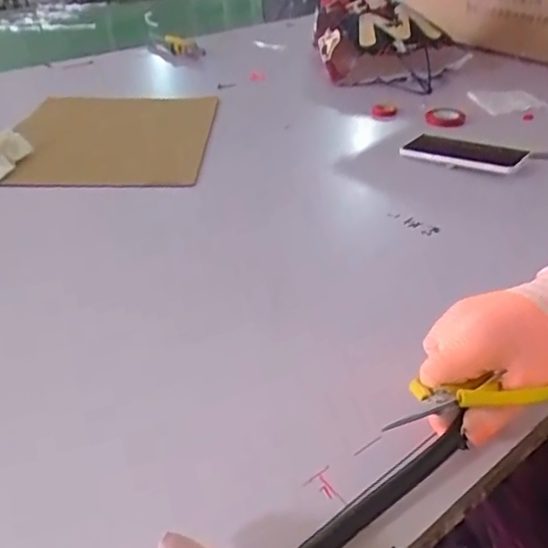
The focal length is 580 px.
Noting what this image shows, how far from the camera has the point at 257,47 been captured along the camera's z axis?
1.383m

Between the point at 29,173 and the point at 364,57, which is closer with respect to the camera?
the point at 29,173

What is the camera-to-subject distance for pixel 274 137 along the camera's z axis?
119.4 centimetres

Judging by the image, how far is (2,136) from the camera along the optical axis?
813 millimetres

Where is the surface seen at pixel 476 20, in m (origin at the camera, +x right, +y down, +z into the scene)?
(0.457, -0.572, 1.319)

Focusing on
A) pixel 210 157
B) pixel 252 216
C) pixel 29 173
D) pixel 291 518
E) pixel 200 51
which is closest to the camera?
pixel 291 518

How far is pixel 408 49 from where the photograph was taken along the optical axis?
1.112 m

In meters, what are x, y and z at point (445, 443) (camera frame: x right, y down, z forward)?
(0.110, 0.108, 0.375)

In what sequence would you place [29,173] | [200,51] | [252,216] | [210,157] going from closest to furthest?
[29,173] < [210,157] < [252,216] < [200,51]

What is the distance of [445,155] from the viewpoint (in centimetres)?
79.9

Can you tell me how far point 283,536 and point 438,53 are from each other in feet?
3.386

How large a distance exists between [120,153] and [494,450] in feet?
3.198

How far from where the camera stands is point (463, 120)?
0.961 meters

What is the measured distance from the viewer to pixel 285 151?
1218 millimetres

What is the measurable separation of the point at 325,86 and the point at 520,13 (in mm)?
473

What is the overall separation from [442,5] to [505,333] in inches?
46.68

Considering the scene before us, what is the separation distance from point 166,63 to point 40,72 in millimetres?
263

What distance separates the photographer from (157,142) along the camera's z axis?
121.2 cm

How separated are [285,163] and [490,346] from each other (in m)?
0.904

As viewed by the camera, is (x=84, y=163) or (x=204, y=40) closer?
(x=84, y=163)

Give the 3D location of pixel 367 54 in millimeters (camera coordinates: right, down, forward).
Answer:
(177, -413, 1103)

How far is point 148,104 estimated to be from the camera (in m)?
1.121

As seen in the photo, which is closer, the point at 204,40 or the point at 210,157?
the point at 210,157
